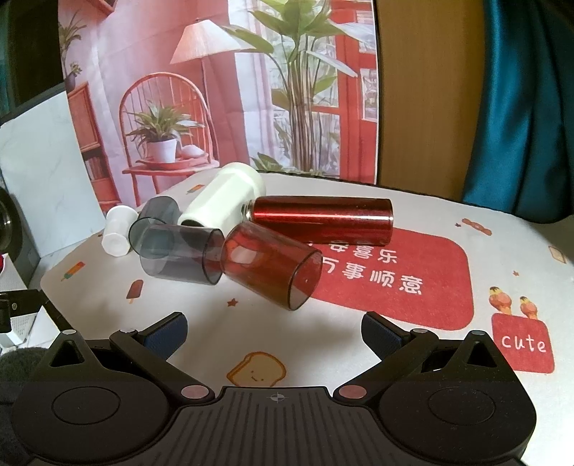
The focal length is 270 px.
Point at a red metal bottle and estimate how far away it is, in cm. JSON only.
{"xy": [319, 218], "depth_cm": 33.2}
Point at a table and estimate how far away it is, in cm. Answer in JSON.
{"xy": [335, 346], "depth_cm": 22.9}
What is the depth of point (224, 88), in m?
0.66
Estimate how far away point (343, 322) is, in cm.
25.0
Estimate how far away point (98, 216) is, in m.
1.39
